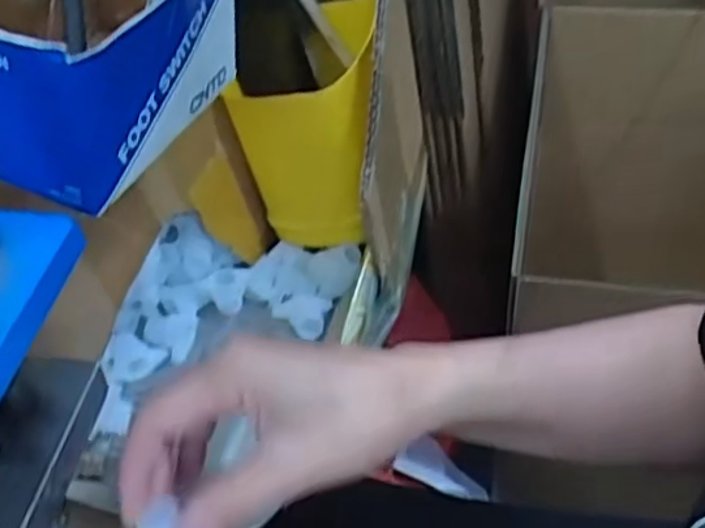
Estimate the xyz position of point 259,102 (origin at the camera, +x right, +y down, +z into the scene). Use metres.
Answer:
(-0.059, -0.103, 0.490)

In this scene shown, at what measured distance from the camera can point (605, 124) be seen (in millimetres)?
1136

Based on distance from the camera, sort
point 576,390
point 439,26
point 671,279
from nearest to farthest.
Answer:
1. point 576,390
2. point 439,26
3. point 671,279

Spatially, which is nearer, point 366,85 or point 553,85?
point 366,85

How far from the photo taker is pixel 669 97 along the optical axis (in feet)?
3.61

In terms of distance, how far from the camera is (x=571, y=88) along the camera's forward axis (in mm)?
1090

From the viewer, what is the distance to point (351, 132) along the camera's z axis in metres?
0.52

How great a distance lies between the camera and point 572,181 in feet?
4.01

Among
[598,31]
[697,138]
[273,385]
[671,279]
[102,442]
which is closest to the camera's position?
[273,385]

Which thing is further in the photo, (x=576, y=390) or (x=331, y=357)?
(x=576, y=390)

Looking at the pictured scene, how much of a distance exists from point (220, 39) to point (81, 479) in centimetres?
25.6

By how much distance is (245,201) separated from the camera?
0.55 m

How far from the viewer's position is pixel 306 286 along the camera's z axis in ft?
1.79

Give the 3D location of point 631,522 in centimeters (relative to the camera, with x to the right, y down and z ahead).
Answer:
(22.0, 20.4, 62.5)

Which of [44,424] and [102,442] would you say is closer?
[44,424]

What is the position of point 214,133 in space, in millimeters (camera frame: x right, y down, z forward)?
(-92, -87, 516)

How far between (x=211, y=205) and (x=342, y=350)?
0.826ft

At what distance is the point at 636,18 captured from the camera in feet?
3.31

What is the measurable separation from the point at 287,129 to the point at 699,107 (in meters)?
0.83

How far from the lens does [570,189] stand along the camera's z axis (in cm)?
123.2

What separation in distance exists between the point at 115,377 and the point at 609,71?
32.92 inches

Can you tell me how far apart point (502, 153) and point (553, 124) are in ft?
0.69

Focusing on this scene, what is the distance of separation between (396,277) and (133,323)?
184 mm
